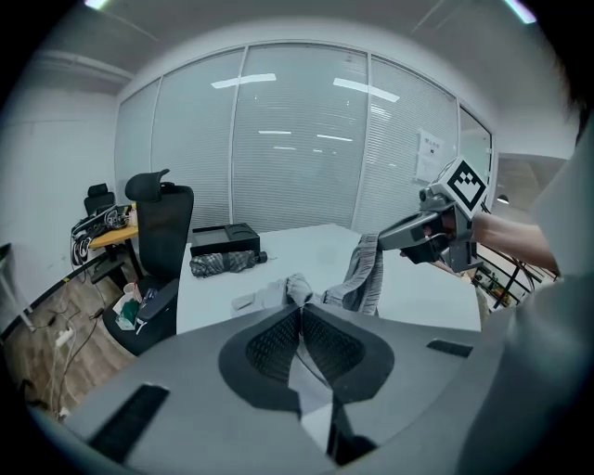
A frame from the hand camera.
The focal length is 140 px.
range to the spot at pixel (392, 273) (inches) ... 19.4
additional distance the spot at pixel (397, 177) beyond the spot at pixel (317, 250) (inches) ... 14.8
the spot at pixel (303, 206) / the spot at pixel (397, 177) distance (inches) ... 33.9
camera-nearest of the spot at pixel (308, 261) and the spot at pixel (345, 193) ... spot at pixel (308, 261)
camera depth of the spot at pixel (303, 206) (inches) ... 45.1
